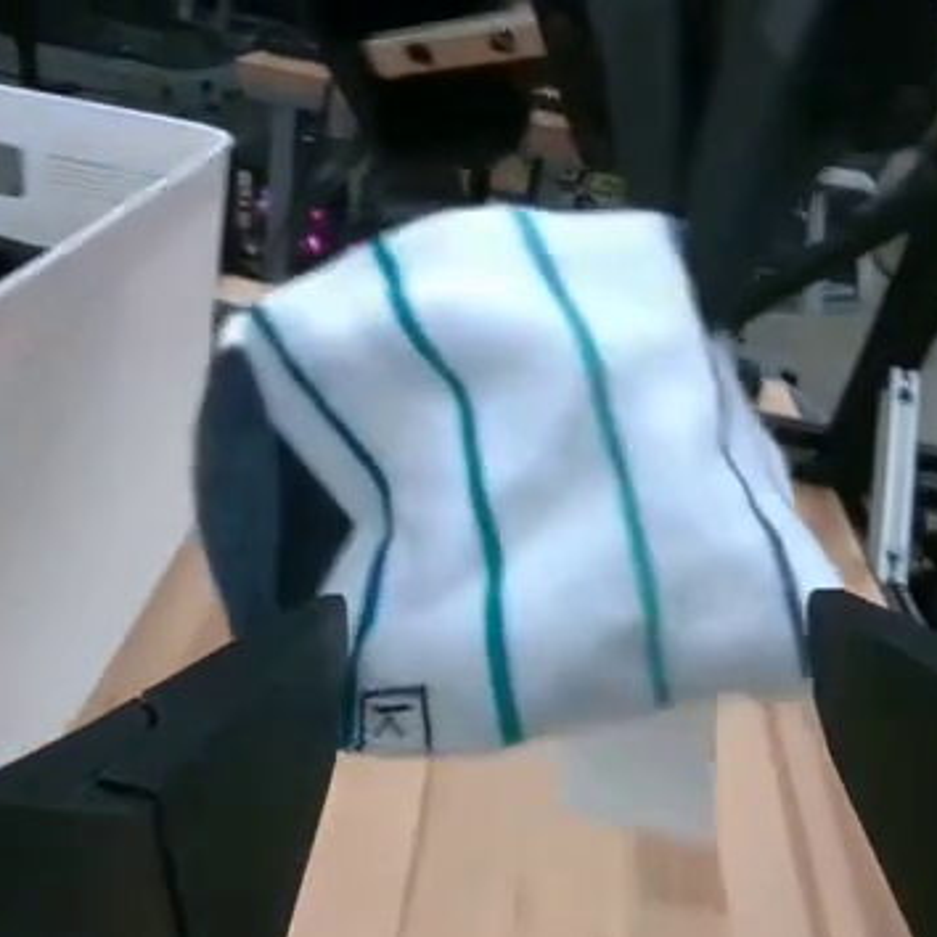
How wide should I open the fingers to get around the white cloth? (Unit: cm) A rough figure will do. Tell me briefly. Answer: Looks like 6 cm.
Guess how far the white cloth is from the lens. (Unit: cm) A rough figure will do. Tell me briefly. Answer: About 12 cm from the camera.
